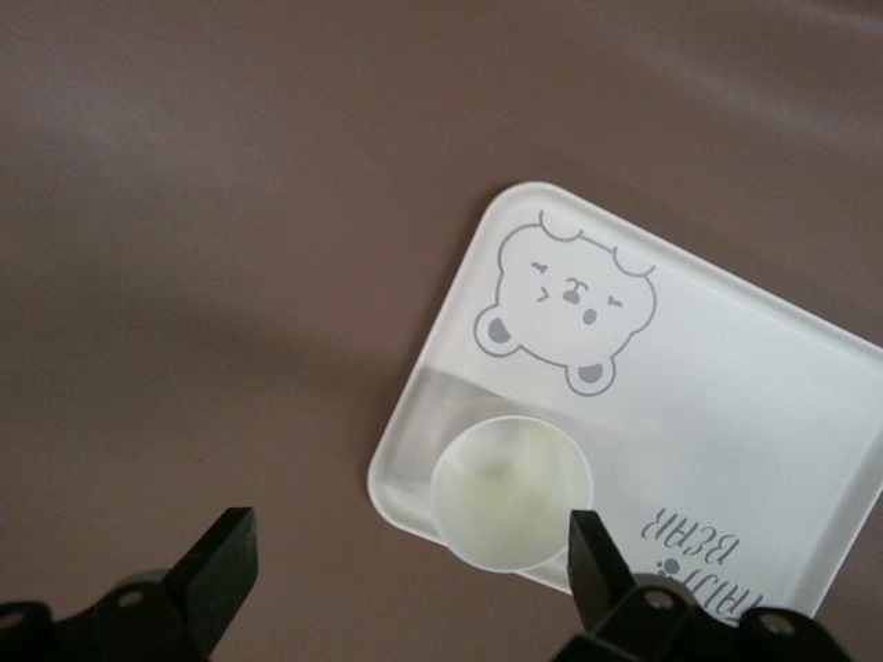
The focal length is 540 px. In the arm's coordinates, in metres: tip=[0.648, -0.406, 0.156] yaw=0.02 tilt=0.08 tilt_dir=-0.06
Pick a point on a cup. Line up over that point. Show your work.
Cup: pixel (507, 483)
Going straight down, the gripper lands at: (407, 417)
Offset right in the image ≈ 0.060 m
Offset up in the image ≈ -0.044 m
Image right, in the arm's axes = (cos(yaw), sin(yaw)) = (cos(0.02), sin(0.02)) = (1.000, 0.020)
Image up, in the arm's axes = (-sin(yaw), cos(yaw)) = (-0.020, 1.000)
Move = offset right × image right + offset up × image up = 0.060 × (1.000, 0.020) + (-0.044) × (-0.020, 1.000) = (0.061, -0.043) m
Target = tip + move = (0.648, -0.406) + (0.061, -0.043) = (0.709, -0.449) m
Length of the move = √(0.061² + (-0.043)²) = 0.075 m
Already lined up (within 0.02 m)? 0.075 ≥ 0.02, so no
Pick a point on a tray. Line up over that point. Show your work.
Tray: pixel (722, 413)
Going straight down, the gripper lands at: (407, 417)
Offset right in the image ≈ 0.199 m
Offset up in the image ≈ -0.007 m
Image right, in the arm's axes = (cos(yaw), sin(yaw)) = (cos(0.02), sin(0.02)) = (1.000, 0.020)
Image up, in the arm's axes = (-sin(yaw), cos(yaw)) = (-0.020, 1.000)
Move = offset right × image right + offset up × image up = 0.199 × (1.000, 0.020) + (-0.007) × (-0.020, 1.000) = (0.199, -0.003) m
Target = tip + move = (0.648, -0.406) + (0.199, -0.003) = (0.847, -0.409) m
Length of the move = √(0.199² + (-0.003)²) = 0.199 m
Already lined up (within 0.02 m)? 0.199 ≥ 0.02, so no
